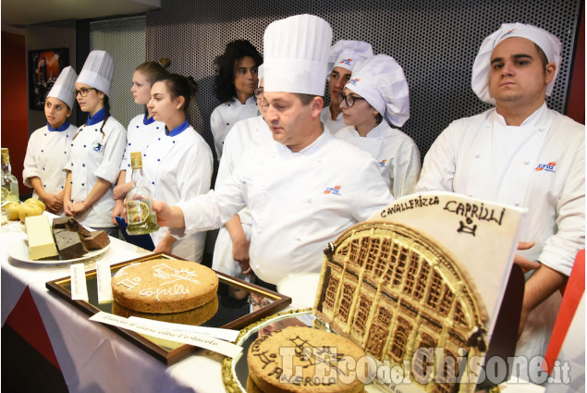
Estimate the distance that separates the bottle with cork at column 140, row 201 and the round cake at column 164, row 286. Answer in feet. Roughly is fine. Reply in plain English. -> Approximately 1 foot.
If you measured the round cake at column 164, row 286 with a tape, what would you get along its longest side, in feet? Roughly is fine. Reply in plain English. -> I make the round cake at column 164, row 286 about 1 foot.
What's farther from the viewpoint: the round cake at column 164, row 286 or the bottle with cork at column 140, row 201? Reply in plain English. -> The bottle with cork is further away.
